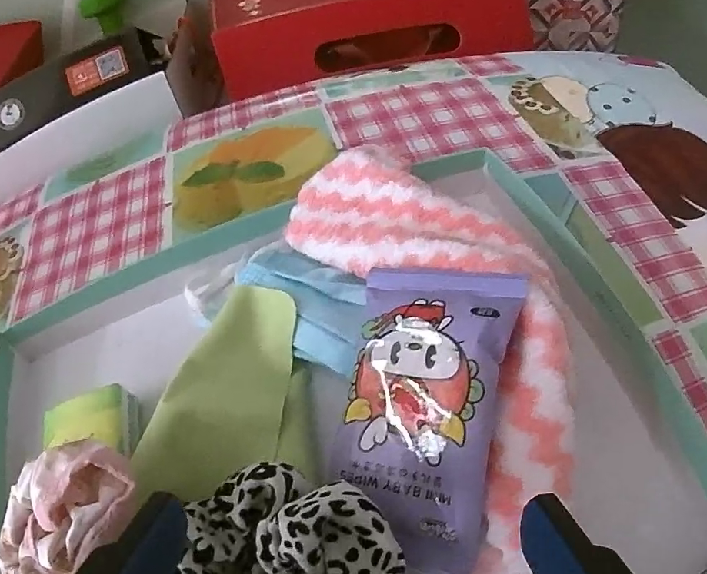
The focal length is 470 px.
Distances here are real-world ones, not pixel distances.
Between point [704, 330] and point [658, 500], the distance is 0.097 meters.
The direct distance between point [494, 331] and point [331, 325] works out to 0.074 meters.
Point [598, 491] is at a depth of 0.155 meters.
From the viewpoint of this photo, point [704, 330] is 0.192 meters away.
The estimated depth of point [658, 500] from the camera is 0.148 meters.
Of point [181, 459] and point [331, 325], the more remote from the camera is point [331, 325].
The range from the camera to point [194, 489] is 0.156 meters.
